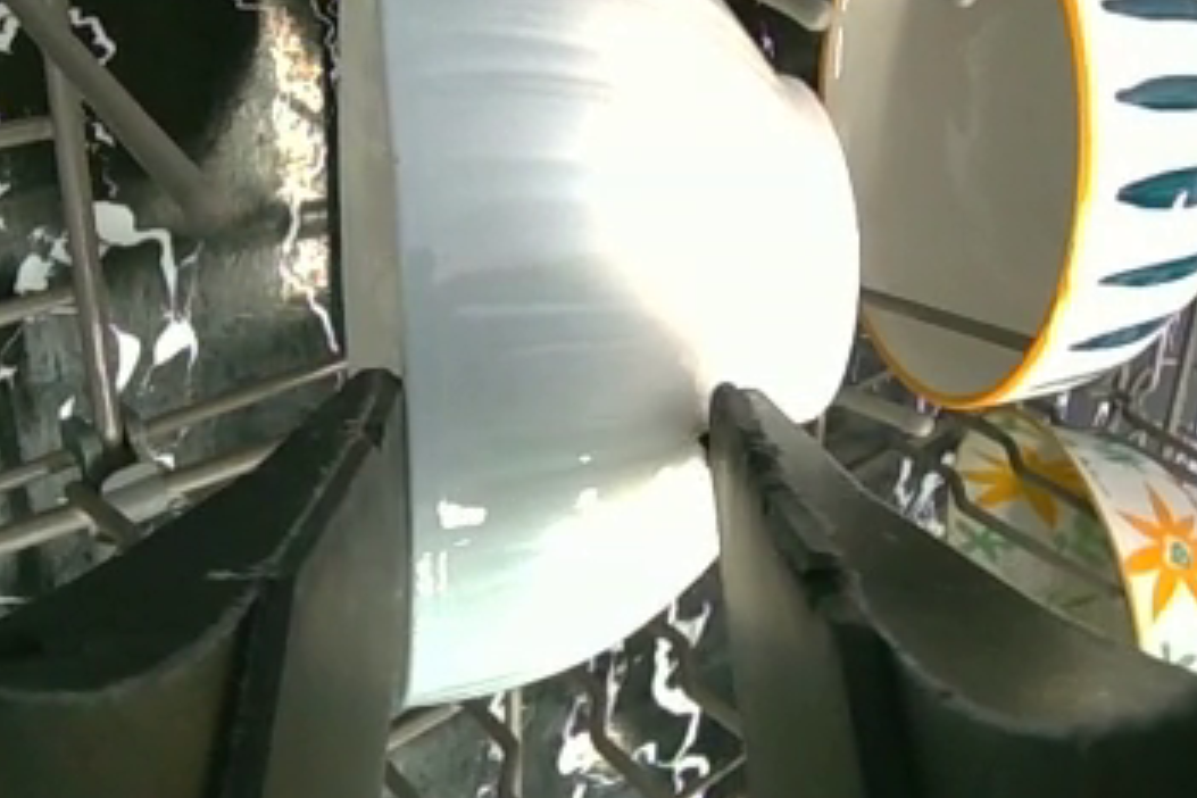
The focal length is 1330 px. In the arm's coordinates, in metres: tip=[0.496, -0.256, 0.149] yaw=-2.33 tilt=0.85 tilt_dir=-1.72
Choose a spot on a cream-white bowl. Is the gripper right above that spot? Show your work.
Cream-white bowl: pixel (571, 305)
Going straight down, the gripper lands at: (574, 386)
Gap right in the picture ~ -0.003 m
Gap up in the picture ~ 0.012 m
Picture right, in the arm's axes = (cos(yaw), sin(yaw)) = (cos(-2.33), sin(-2.33)) = (-0.688, -0.725)
Picture up, in the arm's axes = (-sin(yaw), cos(yaw)) = (0.725, -0.688)
Move = gap right * picture right + gap up * picture up = -0.003 * (-0.688, -0.725) + 0.012 * (0.725, -0.688) = (0.011, -0.006) m
Target = tip + move = (0.496, -0.256) + (0.011, -0.006) = (0.507, -0.262) m
Length of the move = sqrt(0.011**2 + (-0.006)**2) = 0.013 m
Lined up (within 0.02 m)? 0.013 < 0.02, so yes
